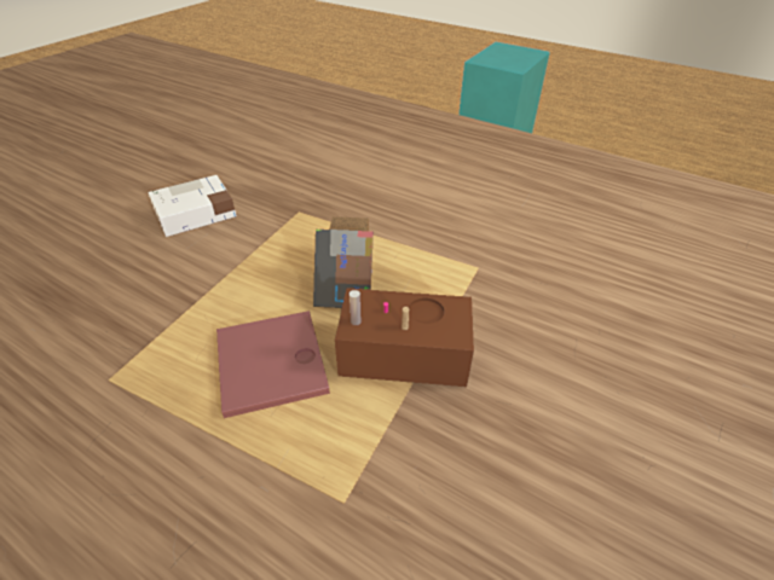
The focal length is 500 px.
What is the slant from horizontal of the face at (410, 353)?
90 deg

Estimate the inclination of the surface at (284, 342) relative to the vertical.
90 deg

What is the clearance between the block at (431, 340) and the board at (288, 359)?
0.012 metres

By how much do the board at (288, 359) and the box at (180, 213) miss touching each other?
0.211 metres

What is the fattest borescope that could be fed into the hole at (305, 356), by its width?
0.021 metres

